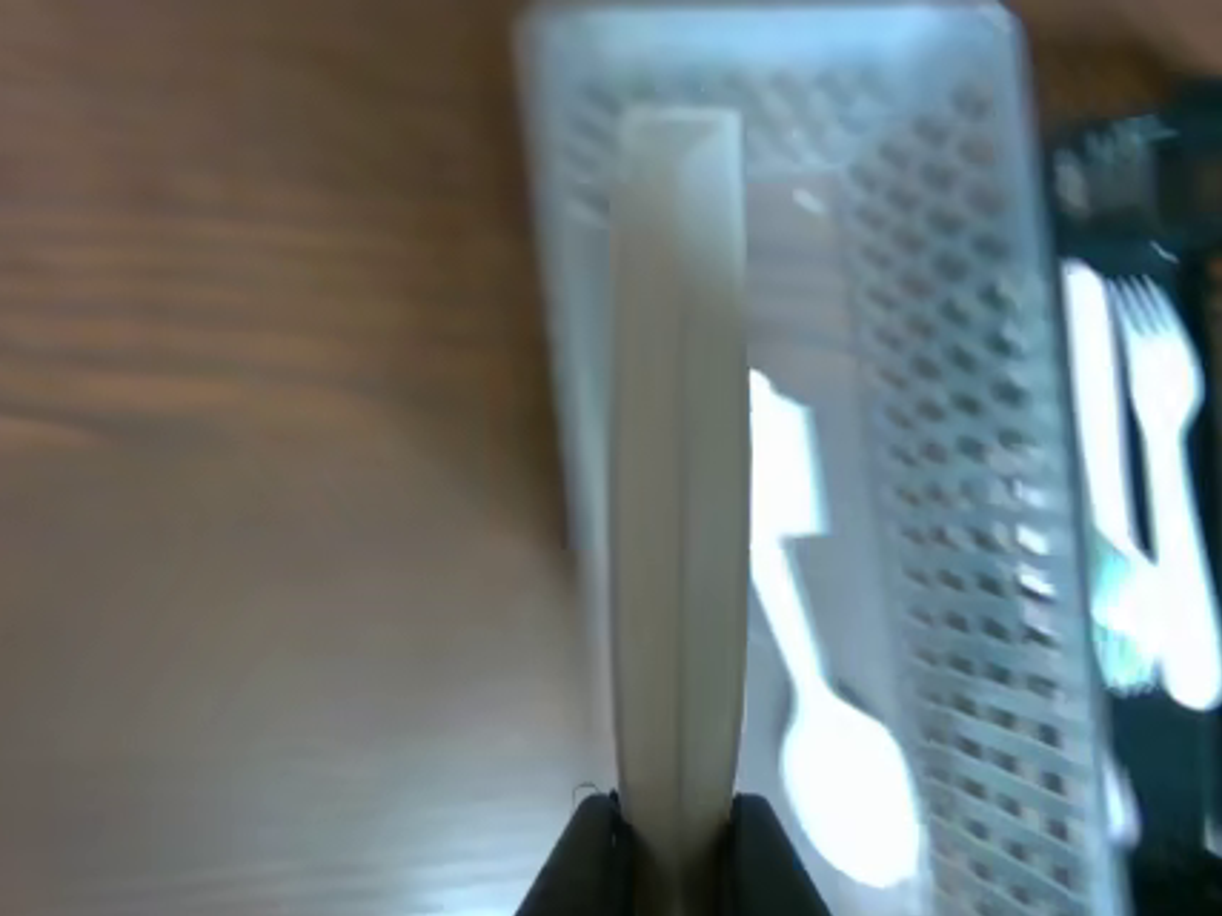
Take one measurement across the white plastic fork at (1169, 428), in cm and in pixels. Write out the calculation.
Physical size ≈ 16.1 cm
Edges: (1149, 278), (1206, 707)
Size in the image = √((1206 − 1149)² + (707 − 278)²) = 433 px
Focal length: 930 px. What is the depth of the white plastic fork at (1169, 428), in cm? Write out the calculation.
Distance = focal length × physical size / size in the image = 930 × 16.1 / 433 = 34.6 cm
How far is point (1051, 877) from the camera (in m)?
0.258
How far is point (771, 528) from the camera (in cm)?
31.6
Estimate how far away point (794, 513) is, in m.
0.318
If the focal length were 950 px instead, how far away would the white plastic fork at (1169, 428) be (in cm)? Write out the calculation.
Distance = focal length × physical size / size in the image = 950 × 16.1 / 433 = 35.3 cm
